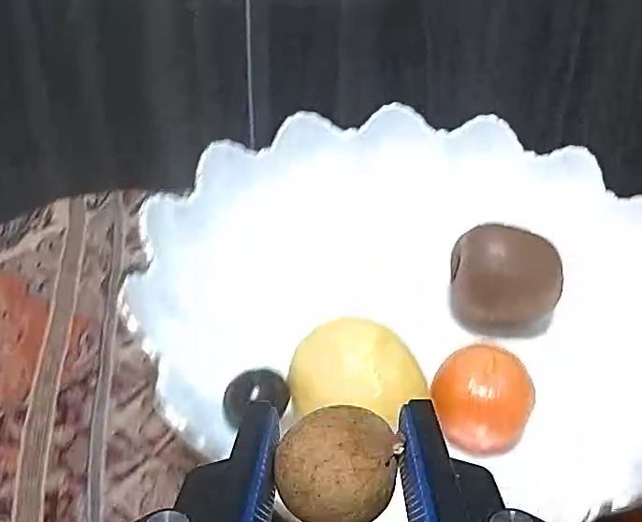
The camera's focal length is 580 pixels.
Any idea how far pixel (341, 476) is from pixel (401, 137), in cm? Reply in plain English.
Measured point to point, pixel (341, 476) and pixel (401, 137) are 29 centimetres apart.

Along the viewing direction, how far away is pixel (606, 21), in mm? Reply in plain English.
Pixel (606, 21) lies at roughly 621 millimetres from the camera.

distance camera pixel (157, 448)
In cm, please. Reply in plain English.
The z-distance from the camera to pixel (157, 448) is 24 centimetres.

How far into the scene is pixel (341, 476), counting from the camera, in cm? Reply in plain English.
Measured from the camera, pixel (341, 476) is 10 centimetres away.

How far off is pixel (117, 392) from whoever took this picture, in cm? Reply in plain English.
From the viewpoint of this photo, pixel (117, 392) is 27 centimetres away.

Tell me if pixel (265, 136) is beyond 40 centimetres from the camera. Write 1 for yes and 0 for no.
1

